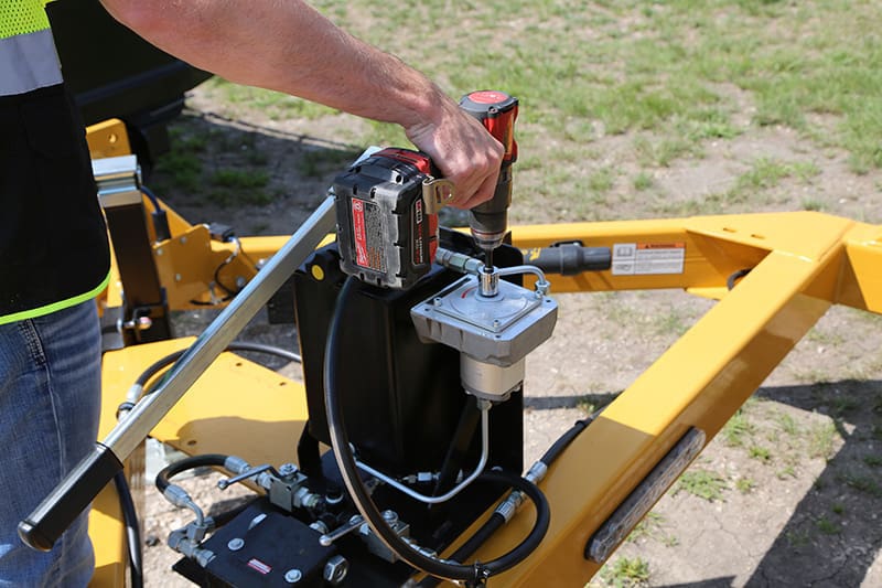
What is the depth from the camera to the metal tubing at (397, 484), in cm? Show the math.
Opposite edges: (359, 468), (492, 404)
Actual span across the line of sight ~ 24.1 cm
Span in the image = sqrt((492 - 359)**2 + (468 - 404)**2) = 148 px
Focal length ~ 920 px
Distance from the camera = focal length * actual span / span in the image = 920 * 24.1 / 148 = 149.8 cm
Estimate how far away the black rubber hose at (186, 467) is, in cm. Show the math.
Opposite edges: (156, 488), (227, 455)
Actual span across the line of sight ~ 14.4 cm
Span in the image = sqrt((227 - 156)**2 + (488 - 455)**2) = 78 px
Distance from the camera = focal length * actual span / span in the image = 920 * 14.4 / 78 = 169.8 cm
